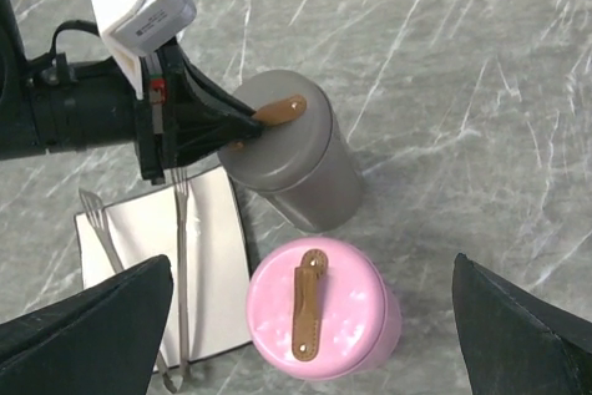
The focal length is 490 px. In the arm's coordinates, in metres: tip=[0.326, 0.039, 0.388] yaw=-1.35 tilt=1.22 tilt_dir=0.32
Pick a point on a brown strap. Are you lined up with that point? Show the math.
Brown strap: pixel (307, 319)
Going straight down, the gripper lands at: (416, 345)
Error right in the image: about -0.065 m
Error up in the image: about 0.008 m
Image right, in the arm's axes = (cos(yaw), sin(yaw)) = (cos(-1.35), sin(-1.35)) = (0.219, -0.976)
Image up, in the arm's axes = (-sin(yaw), cos(yaw)) = (0.976, 0.219)
Move = error right * image right + error up * image up = -0.065 * (0.219, -0.976) + 0.008 * (0.976, 0.219) = (-0.006, 0.065) m
New position = tip + move = (0.326, 0.039) + (-0.006, 0.065) = (0.320, 0.104) m
Length of the move = sqrt((-0.006)^2 + 0.065^2) = 0.065 m
Lined up (within 0.02 m)? 0.065 >= 0.02, so no
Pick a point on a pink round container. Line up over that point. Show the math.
Pink round container: pixel (362, 319)
Going straight down, the gripper lands at: (416, 345)
Error right in the image: about -0.025 m
Error up in the image: about 0.009 m
Image right, in the arm's axes = (cos(yaw), sin(yaw)) = (cos(-1.35), sin(-1.35)) = (0.219, -0.976)
Image up, in the arm's axes = (-sin(yaw), cos(yaw)) = (0.976, 0.219)
Move = error right * image right + error up * image up = -0.025 * (0.219, -0.976) + 0.009 * (0.976, 0.219) = (0.003, 0.026) m
New position = tip + move = (0.326, 0.039) + (0.003, 0.026) = (0.329, 0.065) m
Length of the move = sqrt(0.003^2 + 0.026^2) = 0.026 m
Lined up before moving (within 0.02 m)? 0.026 >= 0.02, so no
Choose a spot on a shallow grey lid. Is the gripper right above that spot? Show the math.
Shallow grey lid: pixel (273, 161)
Going straight down, the gripper lands at: (416, 345)
Error right in the image: about -0.094 m
Error up in the image: about 0.137 m
Image right, in the arm's axes = (cos(yaw), sin(yaw)) = (cos(-1.35), sin(-1.35)) = (0.219, -0.976)
Image up, in the arm's axes = (-sin(yaw), cos(yaw)) = (0.976, 0.219)
Move = error right * image right + error up * image up = -0.094 * (0.219, -0.976) + 0.137 * (0.976, 0.219) = (0.113, 0.122) m
New position = tip + move = (0.326, 0.039) + (0.113, 0.122) = (0.439, 0.161) m
Length of the move = sqrt(0.113^2 + 0.122^2) = 0.166 m
Lined up (within 0.02 m)? 0.166 >= 0.02, so no
